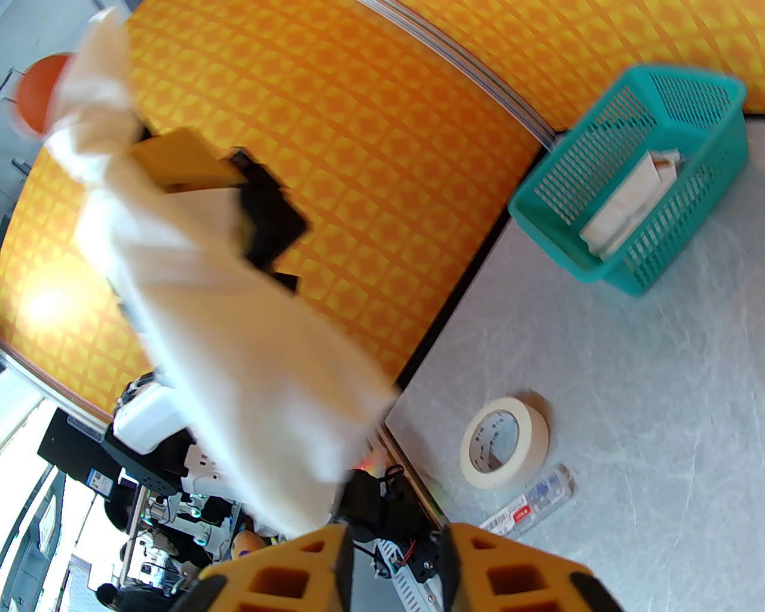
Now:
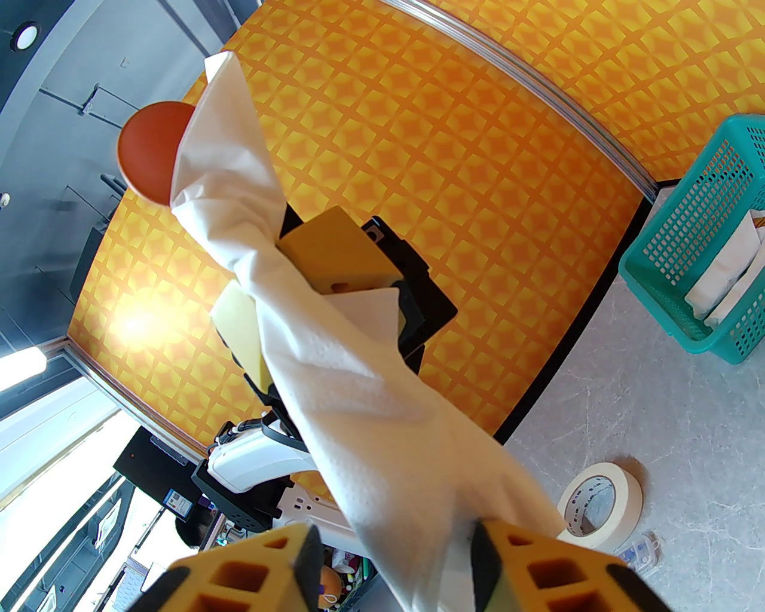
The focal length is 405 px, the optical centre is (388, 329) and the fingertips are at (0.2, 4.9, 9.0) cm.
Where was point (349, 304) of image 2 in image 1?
[189, 200]
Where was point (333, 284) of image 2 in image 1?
[175, 184]
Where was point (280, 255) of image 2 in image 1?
[131, 160]
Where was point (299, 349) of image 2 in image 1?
[135, 233]
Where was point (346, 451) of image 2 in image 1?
[170, 316]
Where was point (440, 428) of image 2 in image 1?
[255, 298]
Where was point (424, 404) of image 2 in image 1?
[240, 276]
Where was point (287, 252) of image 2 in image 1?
[137, 158]
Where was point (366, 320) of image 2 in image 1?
[201, 212]
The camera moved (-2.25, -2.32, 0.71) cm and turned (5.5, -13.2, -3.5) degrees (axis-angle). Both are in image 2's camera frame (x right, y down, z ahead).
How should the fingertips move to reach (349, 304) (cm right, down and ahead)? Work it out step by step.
Same point in image 1: (189, 200)
Lens distortion: too large to triangulate
Depth by eye ≈ 11.9 cm
Right of the camera = (x - centre x) · depth / focal length = (349 - 388) · 11.9 / 405 = -1.1 cm
Down from the camera = (y - centre y) · depth / focal length = (304 - 329) · 11.9 / 405 = -0.7 cm
From the fingertips = (right, down, depth) - fingertips = (-1.1, -0.7, 11.9) - (0.2, 4.9, 9.0) = (-1.3, -5.6, 2.9) cm
Would closing now pinch that exact spot? no
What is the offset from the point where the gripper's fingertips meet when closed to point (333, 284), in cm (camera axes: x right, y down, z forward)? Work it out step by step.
Same point in image 1: (175, 184)
Lens distortion: too large to triangulate
Depth by eye ≈ 11.3 cm
Right of the camera = (x - centre x) · depth / focal length = (333 - 388) · 11.3 / 405 = -1.5 cm
Down from the camera = (y - centre y) · depth / focal length = (284 - 329) · 11.3 / 405 = -1.3 cm
From the fingertips = (right, down, depth) - fingertips = (-1.5, -1.3, 11.3) - (0.2, 4.9, 9.0) = (-1.7, -6.2, 2.3) cm
Would closing now pinch that exact spot? no
